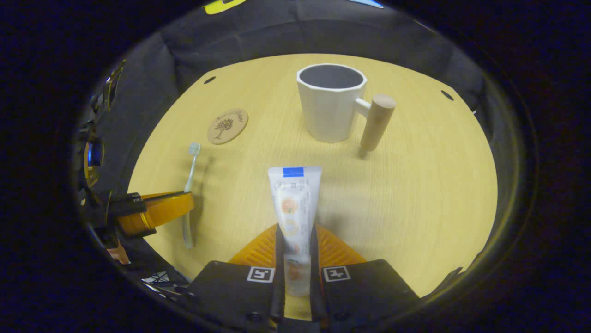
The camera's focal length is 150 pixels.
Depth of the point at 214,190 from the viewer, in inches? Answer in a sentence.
Relative to the camera, the point at 214,190 sits at a depth of 8.1in.
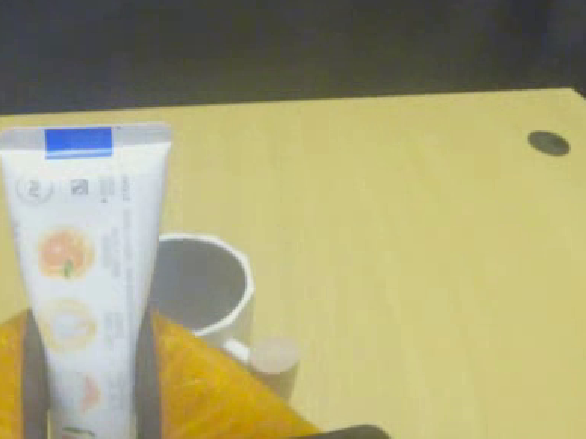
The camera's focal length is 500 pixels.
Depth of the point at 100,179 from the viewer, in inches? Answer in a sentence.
Relative to the camera, the point at 100,179 sits at a depth of 4.2in.
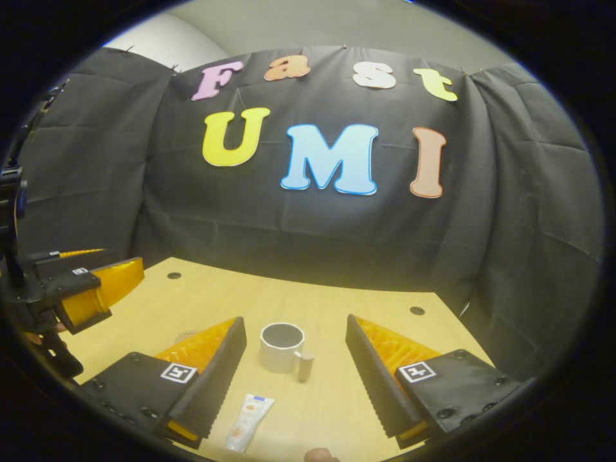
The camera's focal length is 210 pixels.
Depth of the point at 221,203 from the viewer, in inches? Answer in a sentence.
Relative to the camera, the point at 221,203 sits at a depth of 32.0in.
